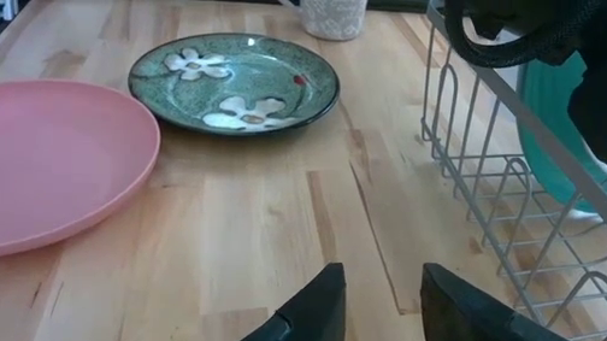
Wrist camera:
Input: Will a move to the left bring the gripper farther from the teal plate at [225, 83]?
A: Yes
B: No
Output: B
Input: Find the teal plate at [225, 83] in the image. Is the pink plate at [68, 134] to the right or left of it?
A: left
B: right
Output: A
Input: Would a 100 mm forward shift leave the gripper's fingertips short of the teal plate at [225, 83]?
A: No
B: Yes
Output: B
